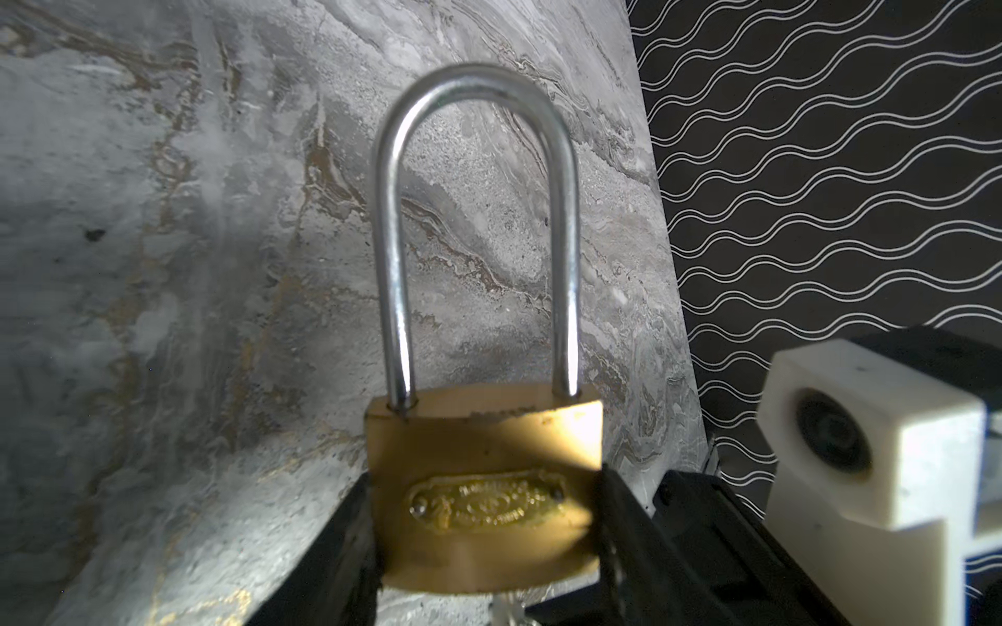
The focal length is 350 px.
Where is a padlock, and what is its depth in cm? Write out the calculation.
Position in the image: (485, 457)
Edge pixels: (483, 65), (483, 591)
Size in the image = 591 - 65 = 526 px
Actual size ≈ 10.9 cm
Depth = focal length × actual size / size in the image = 350 × 10.9 / 526 = 7.3 cm
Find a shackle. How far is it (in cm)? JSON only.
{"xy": [471, 81], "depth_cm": 7.1}
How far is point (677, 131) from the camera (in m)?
0.530
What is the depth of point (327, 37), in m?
0.158
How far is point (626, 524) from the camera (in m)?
0.072
